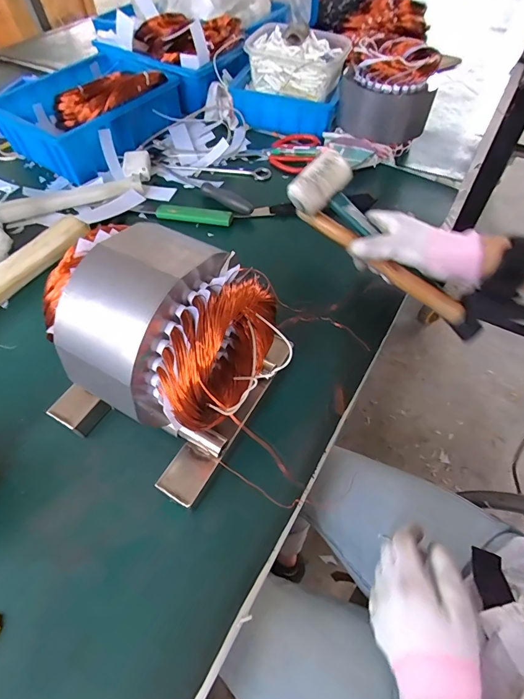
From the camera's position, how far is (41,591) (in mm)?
306

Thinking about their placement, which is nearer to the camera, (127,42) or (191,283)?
(191,283)

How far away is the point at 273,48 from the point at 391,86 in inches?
8.16

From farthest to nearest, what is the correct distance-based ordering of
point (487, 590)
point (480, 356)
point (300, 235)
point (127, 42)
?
point (480, 356) → point (127, 42) → point (300, 235) → point (487, 590)

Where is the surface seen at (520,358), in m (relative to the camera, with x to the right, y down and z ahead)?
(0.862, 0.032, 1.232)

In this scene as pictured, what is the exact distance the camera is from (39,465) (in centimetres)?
36.5

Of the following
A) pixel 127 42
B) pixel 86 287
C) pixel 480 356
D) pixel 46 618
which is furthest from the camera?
pixel 480 356

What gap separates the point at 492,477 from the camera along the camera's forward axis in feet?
3.392

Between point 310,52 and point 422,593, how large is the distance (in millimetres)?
749

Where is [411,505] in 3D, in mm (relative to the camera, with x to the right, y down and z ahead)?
(203, 212, 500)

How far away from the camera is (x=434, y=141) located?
65.4 centimetres

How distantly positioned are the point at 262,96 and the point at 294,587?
0.774m

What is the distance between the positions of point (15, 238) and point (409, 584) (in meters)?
0.650

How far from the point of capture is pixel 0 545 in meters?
0.327

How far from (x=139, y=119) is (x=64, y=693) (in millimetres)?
740

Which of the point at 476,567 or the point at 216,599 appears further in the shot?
the point at 476,567

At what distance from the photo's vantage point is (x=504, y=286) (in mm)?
395

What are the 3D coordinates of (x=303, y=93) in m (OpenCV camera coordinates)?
(0.069, -0.432, 0.631)

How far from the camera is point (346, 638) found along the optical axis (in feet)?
1.361

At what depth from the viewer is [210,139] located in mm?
690

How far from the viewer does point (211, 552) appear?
0.317 metres

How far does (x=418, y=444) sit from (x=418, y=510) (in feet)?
2.211

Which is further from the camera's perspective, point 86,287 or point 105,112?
point 105,112
